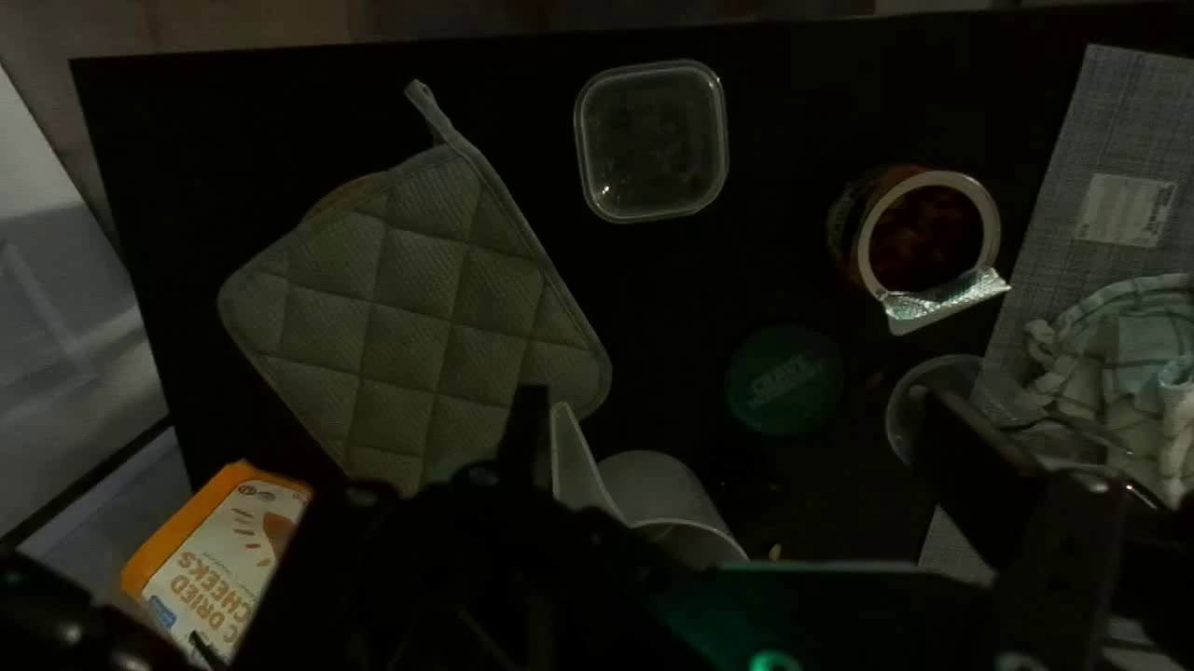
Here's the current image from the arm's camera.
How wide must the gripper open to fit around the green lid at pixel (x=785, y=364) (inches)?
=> 3.4
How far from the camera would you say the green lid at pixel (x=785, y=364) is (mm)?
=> 492
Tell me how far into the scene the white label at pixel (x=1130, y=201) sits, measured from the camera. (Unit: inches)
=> 18.2
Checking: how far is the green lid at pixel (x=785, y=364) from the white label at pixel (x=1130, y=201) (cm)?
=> 25.2
